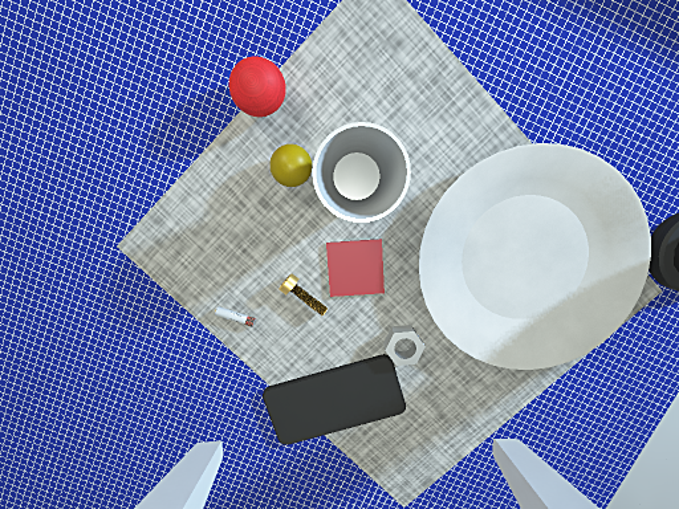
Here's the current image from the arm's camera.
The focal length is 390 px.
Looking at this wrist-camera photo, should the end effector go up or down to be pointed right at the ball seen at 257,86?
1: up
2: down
1

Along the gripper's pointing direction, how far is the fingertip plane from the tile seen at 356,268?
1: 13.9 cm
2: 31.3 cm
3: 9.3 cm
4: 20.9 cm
2

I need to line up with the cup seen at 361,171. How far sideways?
right by 1.9 cm

